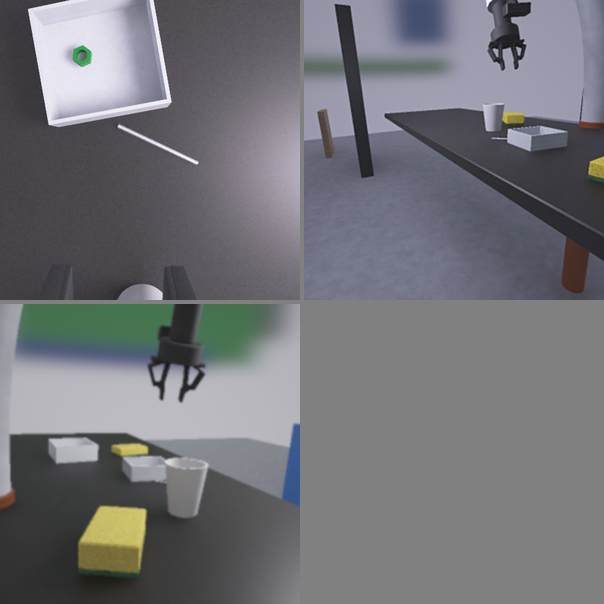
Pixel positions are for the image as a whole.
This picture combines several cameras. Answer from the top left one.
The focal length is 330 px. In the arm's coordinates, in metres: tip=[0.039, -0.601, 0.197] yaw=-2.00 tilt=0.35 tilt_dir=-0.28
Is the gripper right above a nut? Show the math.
Nut: at (80, 50)
Where the gripper would land: (129, 197)
Gap right in the image ≈ -0.047 m
Gap up in the image ≈ 0.136 m
Image right, in the arm's axes = (cos(yaw), sin(yaw)) = (cos(-2.00), sin(-2.00)) = (-0.416, -0.909)
Image up, in the arm's axes = (-sin(yaw), cos(yaw)) = (0.909, -0.416)
Move = gap right * image right + gap up * image up = -0.047 * (-0.416, -0.909) + 0.136 * (0.909, -0.416) = (0.143, -0.014) m
Target = tip + move = (0.039, -0.601) + (0.143, -0.014) = (0.182, -0.615) m
Length of the move = sqrt(0.143^2 + (-0.014)^2) = 0.144 m
Lined up (within 0.02 m)? 0.144 >= 0.02, so no
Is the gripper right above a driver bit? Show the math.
Driver bit: at (157, 144)
Where the gripper would land: (129, 197)
Gap right in the image ≈ 0.025 m
Gap up in the image ≈ 0.050 m
Image right, in the arm's axes = (cos(yaw), sin(yaw)) = (cos(-2.00), sin(-2.00)) = (-0.416, -0.909)
Image up, in the arm's axes = (-sin(yaw), cos(yaw)) = (0.909, -0.416)
Move = gap right * image right + gap up * image up = 0.025 * (-0.416, -0.909) + 0.050 * (0.909, -0.416) = (0.035, -0.044) m
Target = tip + move = (0.039, -0.601) + (0.035, -0.044) = (0.074, -0.645) m
Length of the move = sqrt(0.035^2 + (-0.044)^2) = 0.056 m
Lined up (within 0.02 m)? 0.056 >= 0.02, so no
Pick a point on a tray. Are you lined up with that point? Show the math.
Tray: at (112, 64)
Where the gripper would land: (129, 197)
Gap right in the image ≈ -0.017 m
Gap up in the image ≈ 0.124 m
Image right, in the arm's axes = (cos(yaw), sin(yaw)) = (cos(-2.00), sin(-2.00)) = (-0.416, -0.909)
Image up, in the arm's axes = (-sin(yaw), cos(yaw)) = (0.909, -0.416)
Move = gap right * image right + gap up * image up = -0.017 * (-0.416, -0.909) + 0.124 * (0.909, -0.416) = (0.120, -0.036) m
Target = tip + move = (0.039, -0.601) + (0.120, -0.036) = (0.159, -0.637) m
Length of the move = sqrt(0.120^2 + (-0.036)^2) = 0.125 m
Lined up (within 0.02 m)? 0.125 >= 0.02, so no
